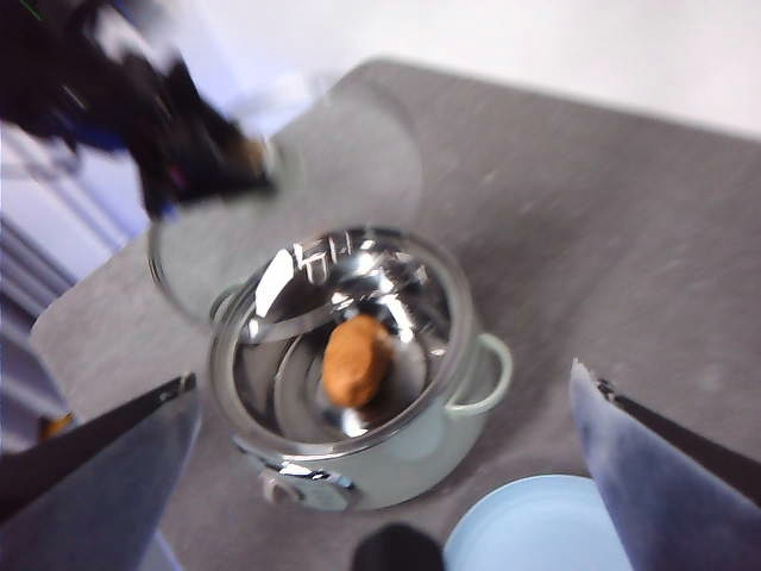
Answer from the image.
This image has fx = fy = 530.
What's the distance from the claw tips to the potato seen at (357, 361), in centimetres? Answer in a sentence. -> The fingertips are 34.5 cm from the potato seen at (357, 361).
